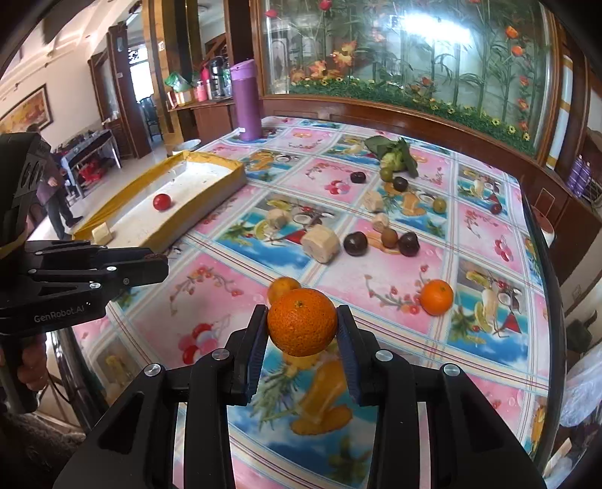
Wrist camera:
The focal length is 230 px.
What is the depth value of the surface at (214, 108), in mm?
1362 millimetres.

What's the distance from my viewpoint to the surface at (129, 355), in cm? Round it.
17 centimetres.

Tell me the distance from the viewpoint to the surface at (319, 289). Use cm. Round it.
23 centimetres.

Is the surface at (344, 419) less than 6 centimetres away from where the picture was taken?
No.

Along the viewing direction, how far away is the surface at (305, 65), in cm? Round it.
108 centimetres.

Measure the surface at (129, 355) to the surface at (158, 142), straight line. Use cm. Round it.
444 centimetres.

